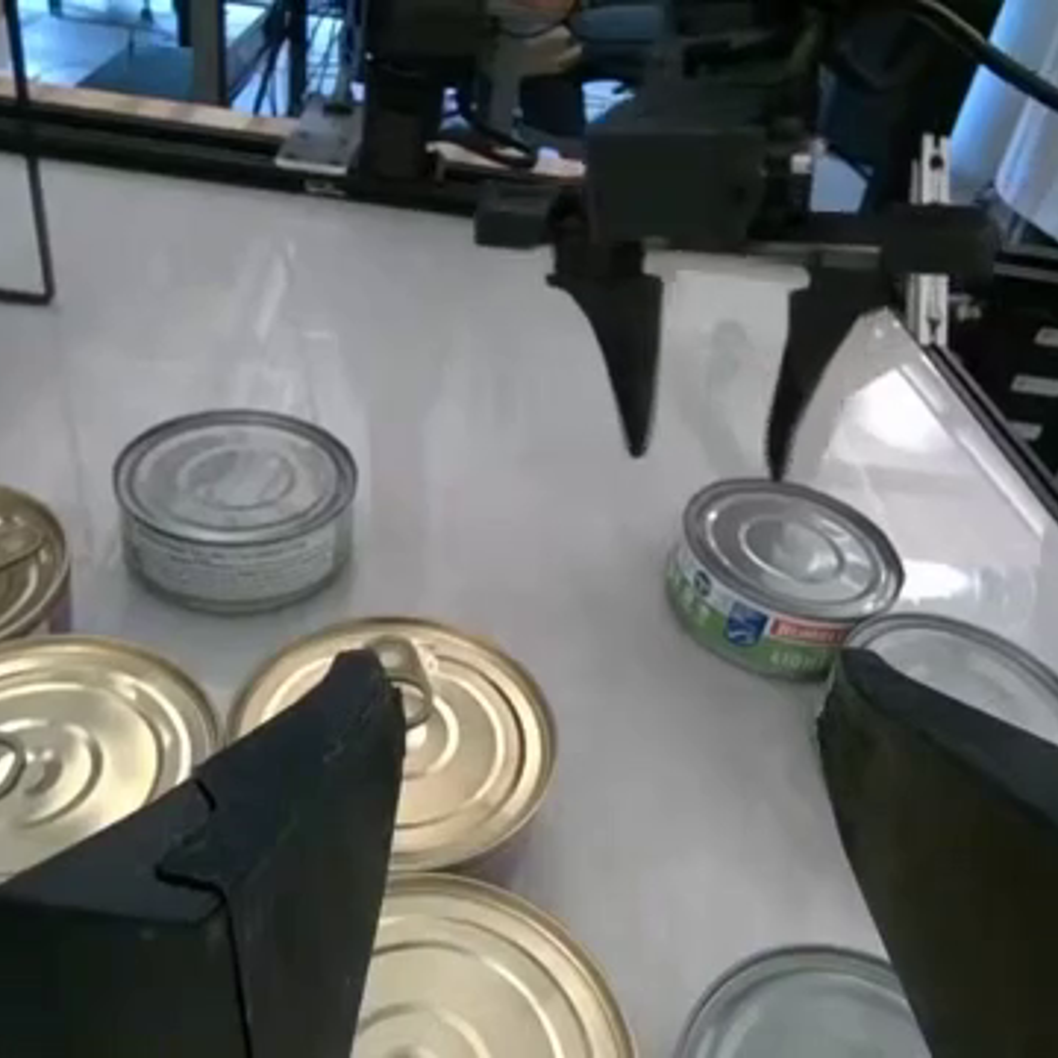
is the silver-lidded tin at 233,480 thinner than 10cm across
Answer:
yes
I'm wondering how far the silver tin at 953,656 is from the gold lid at 24,747. (in cm) Reply in plain English.
Answer:
The straight-line distance between the gold lid at 24,747 and the silver tin at 953,656 is 28.7cm.
Out of the silver-lidded tin at 233,480 and the gold lid at 24,747, which one is the farther away? Reply in plain English.
Answer:
Of the silver-lidded tin at 233,480 and the gold lid at 24,747, the one farther from the camera is the silver-lidded tin.
